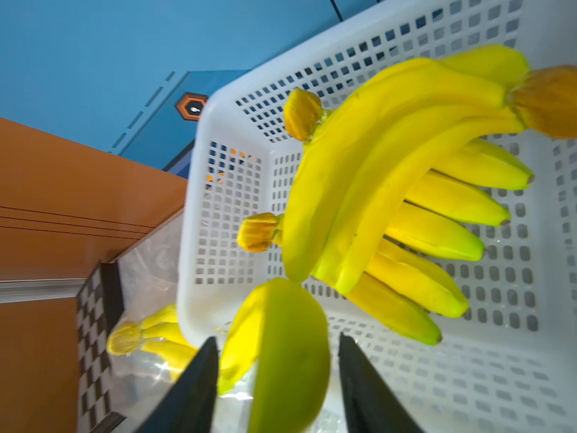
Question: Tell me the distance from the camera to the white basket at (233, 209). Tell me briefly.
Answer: Depth: 31.6 centimetres.

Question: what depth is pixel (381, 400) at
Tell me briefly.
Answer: About 6.5 centimetres from the camera.

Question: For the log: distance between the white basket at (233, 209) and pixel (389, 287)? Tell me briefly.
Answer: It's about 20.0 centimetres.

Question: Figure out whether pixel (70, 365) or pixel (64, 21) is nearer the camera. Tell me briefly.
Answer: Pixel (64, 21), by the look of it.

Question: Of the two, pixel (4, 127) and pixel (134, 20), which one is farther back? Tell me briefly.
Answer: I think pixel (4, 127).

